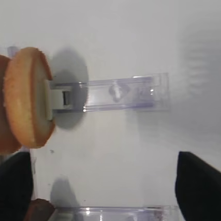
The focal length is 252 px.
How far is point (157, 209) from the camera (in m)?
0.28
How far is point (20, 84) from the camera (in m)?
0.19
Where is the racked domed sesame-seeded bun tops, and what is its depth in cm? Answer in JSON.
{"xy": [30, 96], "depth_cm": 19.5}
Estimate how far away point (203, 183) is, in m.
0.09
